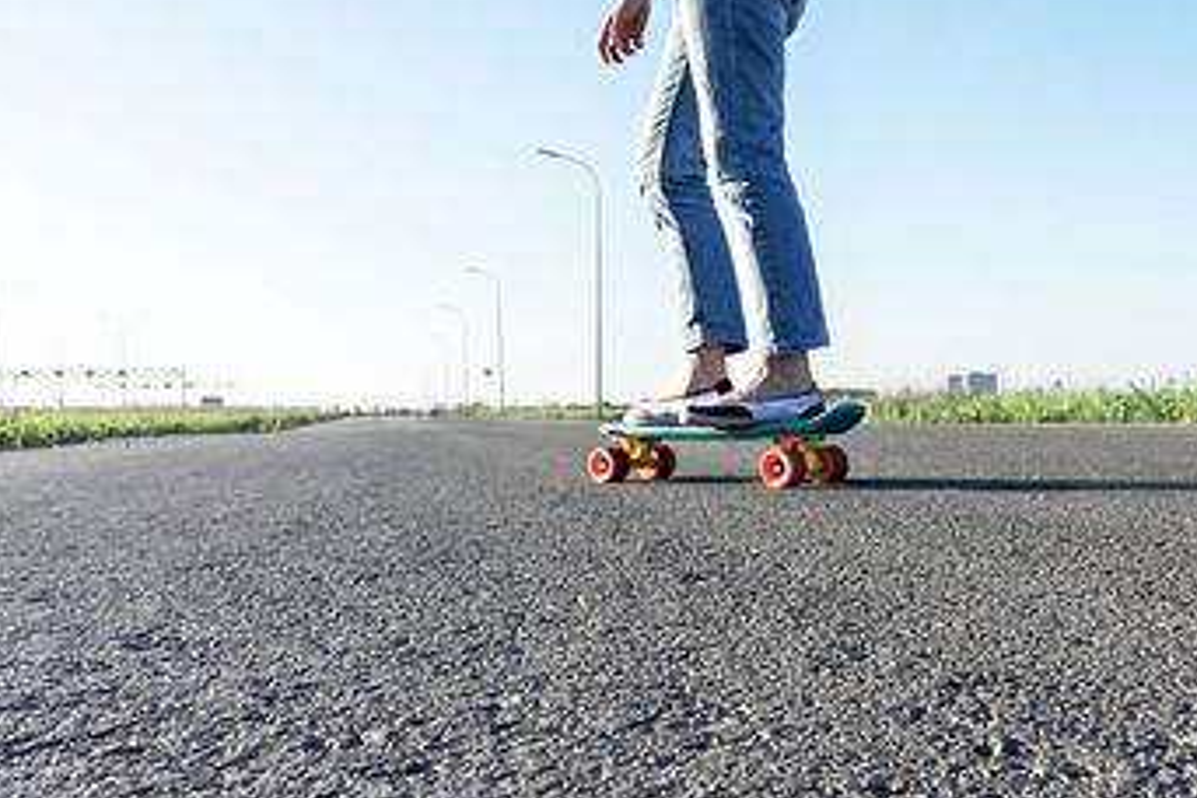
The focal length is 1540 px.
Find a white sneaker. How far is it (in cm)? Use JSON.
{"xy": [754, 411], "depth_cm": 296.3}
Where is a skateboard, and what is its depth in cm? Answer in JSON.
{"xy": [771, 467], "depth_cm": 311.2}
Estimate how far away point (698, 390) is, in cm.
309.4
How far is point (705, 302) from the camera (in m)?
3.076
